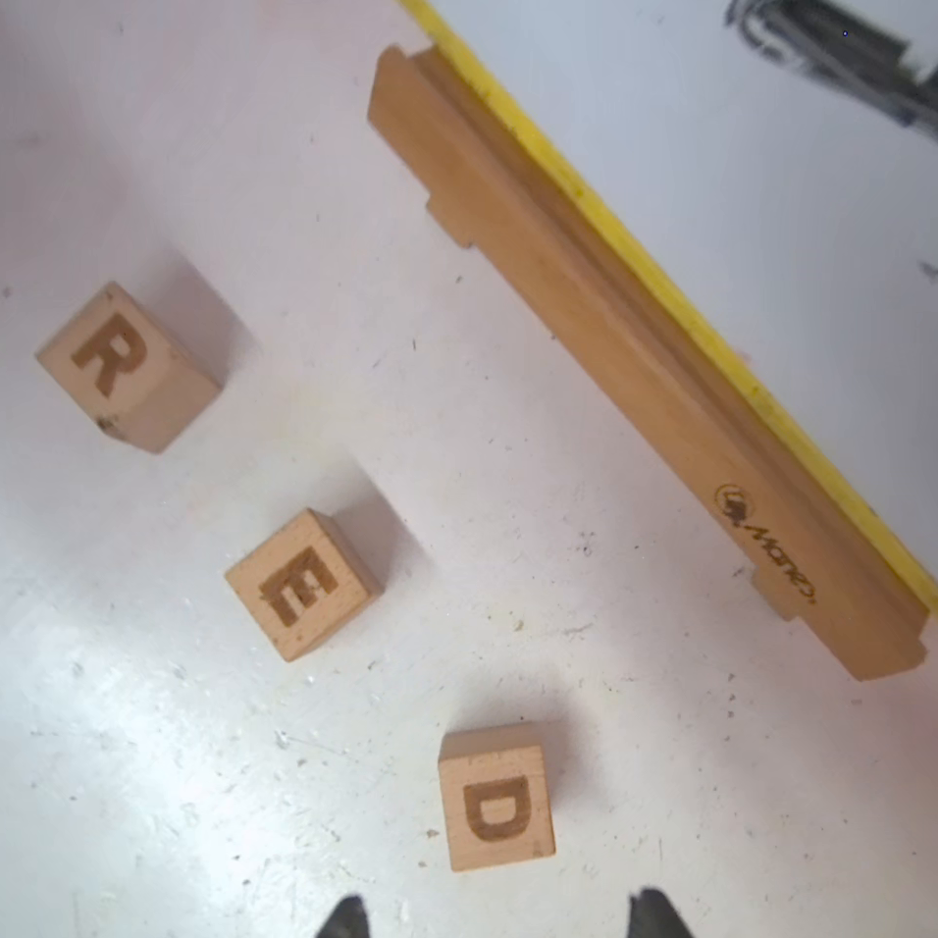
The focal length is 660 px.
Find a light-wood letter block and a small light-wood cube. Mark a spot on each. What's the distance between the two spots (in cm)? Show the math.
Light-wood letter block: pixel (300, 582), depth ≈ 18.7 cm
Small light-wood cube: pixel (111, 356), depth ≈ 18.5 cm
Gap across the image ≈ 7.9 cm
Depth gap = 18.7 − 18.5 = 0.2 cm
Total distance = √(gap across the image² + depth gap²) = √(7.9² + 0.2²) = 7.9 cm
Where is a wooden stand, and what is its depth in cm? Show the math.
Position in the image: (496, 205)
Edges: (378, 66), (905, 669)
Apparent size = √((905 − 378)² + (669 − 66)²) = 801 px
Real size ≈ 19.3 cm
Distance = focal length × real size ÷ apparent size = 660 × 19.3 ÷ 801 = 15.9 cm
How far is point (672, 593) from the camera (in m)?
0.221
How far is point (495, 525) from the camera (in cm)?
21.9
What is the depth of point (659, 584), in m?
0.221
